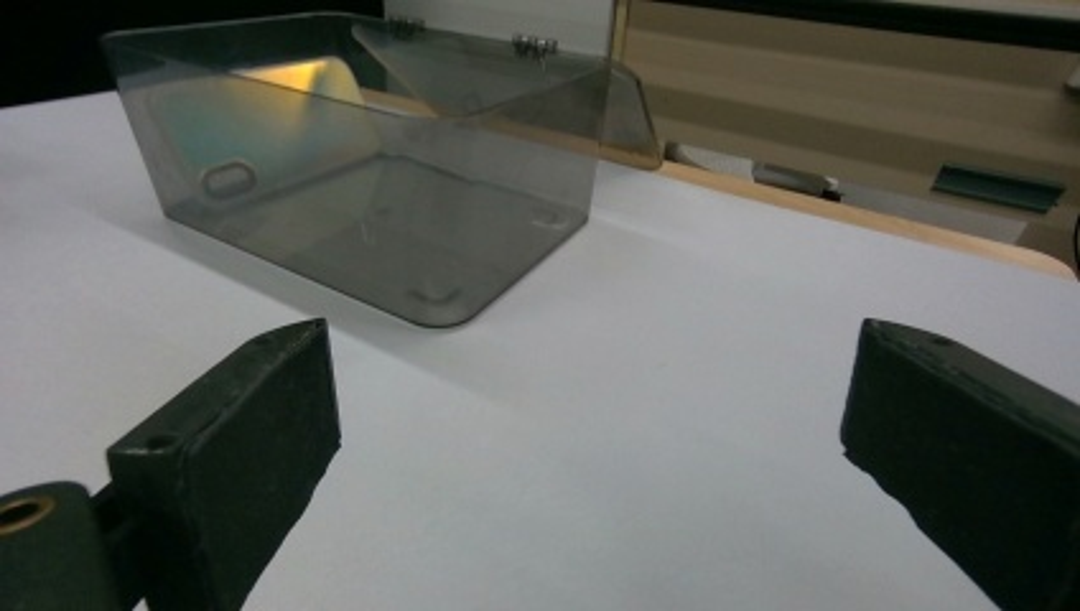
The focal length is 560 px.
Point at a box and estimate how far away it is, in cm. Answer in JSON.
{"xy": [373, 146], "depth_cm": 21.5}
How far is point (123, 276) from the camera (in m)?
0.277
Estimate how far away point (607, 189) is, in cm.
40.8
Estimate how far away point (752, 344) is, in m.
0.264
